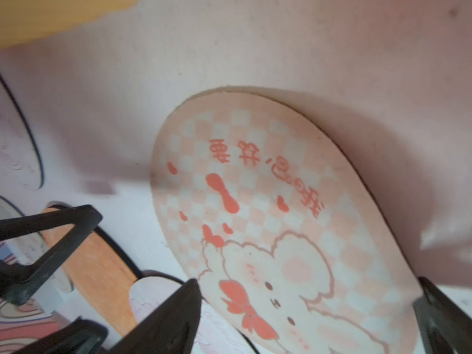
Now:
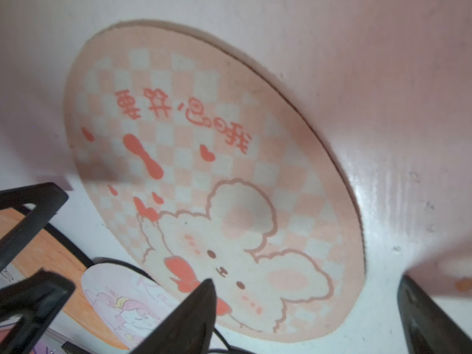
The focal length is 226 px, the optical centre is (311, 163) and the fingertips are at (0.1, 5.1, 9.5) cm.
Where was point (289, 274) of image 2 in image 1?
[340, 335]
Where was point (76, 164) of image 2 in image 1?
[152, 190]
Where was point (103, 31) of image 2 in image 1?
[211, 91]
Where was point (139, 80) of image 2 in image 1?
[235, 134]
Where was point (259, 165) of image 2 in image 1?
[327, 233]
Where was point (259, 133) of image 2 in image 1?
[332, 205]
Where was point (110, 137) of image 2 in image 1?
[194, 174]
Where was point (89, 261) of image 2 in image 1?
[141, 273]
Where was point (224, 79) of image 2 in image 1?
[313, 150]
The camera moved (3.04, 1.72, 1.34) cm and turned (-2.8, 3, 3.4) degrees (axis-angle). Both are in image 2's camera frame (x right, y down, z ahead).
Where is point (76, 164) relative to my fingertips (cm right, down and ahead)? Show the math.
Match in image 1: (152, 190)
Lens distortion: small
Without the rotation = (152, 190) rotated by (2.8, -3, -3.4) degrees = (136, 190)
Parallax in x = 136 - 76 = 60 px
Pixels from centre = 136 - 311 = -175 px
Depth = (focal length * move right - pixels from centre * move ahead) / parallax = (226 * 3.04 - (-175) * 1.34) / 60 = (687.04 - (-234.5)) / 60 = 921.54 / 60 = 15.4 cm
Right of the camera = (x - centre x) * depth / focal length = (76 - 311) * 15.4 / 226 = -16.0 cm
Down from the camera = (y - centre y) * depth / focal length = (164 - 163) * 15.4 / 226 = 0.1 cm
From the fingertips = (right, down, depth) - fingertips = (-16.0, 0.1, 15.4) - (0.1, 5.1, 9.5) = (-16.1, -5.0, 5.9) cm
Is that point where the fingertips would close? no
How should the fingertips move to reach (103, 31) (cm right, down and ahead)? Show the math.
Match in image 1: (211, 91)
Lens distortion: small
Without the rotation = (211, 91) rotated by (2.8, -3, -3.4) degrees = (190, 83)
Parallax in x = 190 - 103 = 87 px
Pixels from centre = 190 - 311 = -121 px
Depth = (focal length * move right - pixels from centre * move ahead) / parallax = (226 * 3.04 - (-121) * 1.34) / 87 = (687.04 - (-162.14)) / 87 = 849.18 / 87 = 9.8 cm
Right of the camera: about -9.0 cm
Down from the camera: about -5.3 cm
From the fingertips = (right, down, depth) - fingertips = (-9.0, -5.3, 9.8) - (0.1, 5.1, 9.5) = (-9.1, -10.4, 0.3) cm
Is that point where the fingertips would close? no
